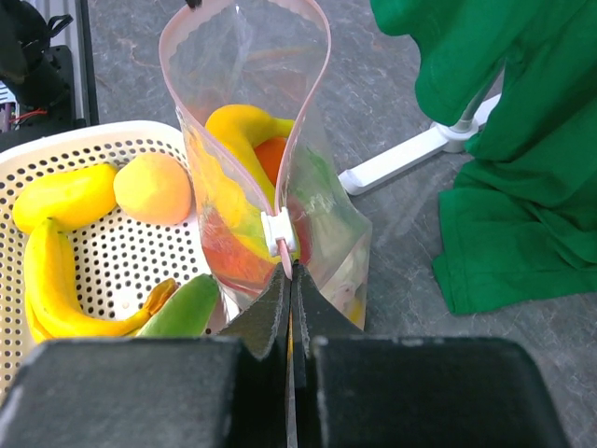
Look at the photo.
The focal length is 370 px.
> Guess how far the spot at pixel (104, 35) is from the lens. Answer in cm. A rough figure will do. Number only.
59
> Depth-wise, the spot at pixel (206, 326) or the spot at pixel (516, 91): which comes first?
spot at pixel (516, 91)
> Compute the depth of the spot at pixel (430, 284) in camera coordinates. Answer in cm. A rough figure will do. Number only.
42
